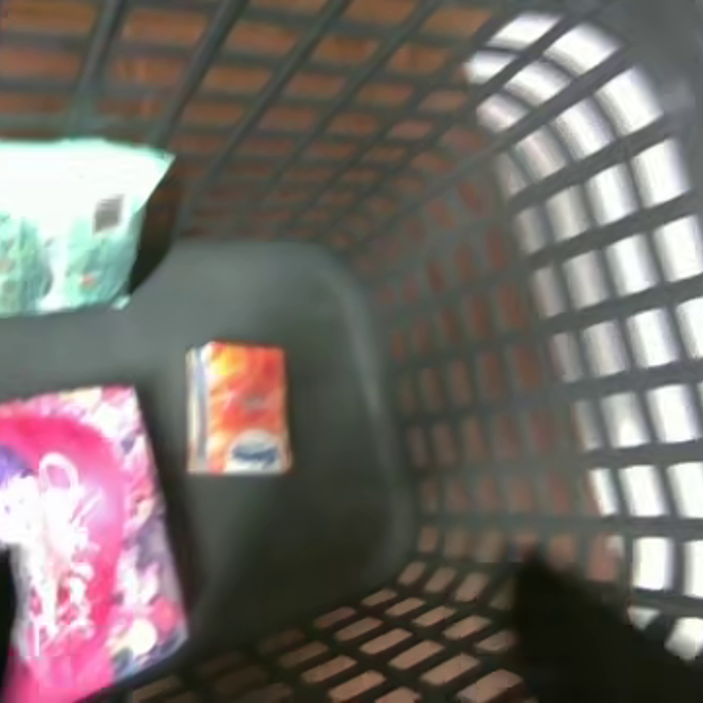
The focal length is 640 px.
For the green packet at (55, 221) to come late in a sideways sweep across the picture, which side should the sweep start on, left or right?
Answer:
Right
To carry the green packet at (55, 221) over to the small orange packet at (233, 407), should the arm head toward the right side of the frame?
Answer:
Yes
If a vertical line through the gripper splits the frame and I delete the piece holding the purple-and-pink packet at (24, 528), is it the right or left piece that gets deleted?
Answer:
Left
A graduated filter darkens the photo progressively toward its top edge. Which of the green packet at (55, 221) or the small orange packet at (233, 407) gets darkened more?
Answer:
The green packet
A list of the two items meant to run from right to left was accidentally written left to right. Which item heads that mistaken list, the small orange packet at (233, 407) or the purple-and-pink packet at (24, 528)?
Answer:
The purple-and-pink packet
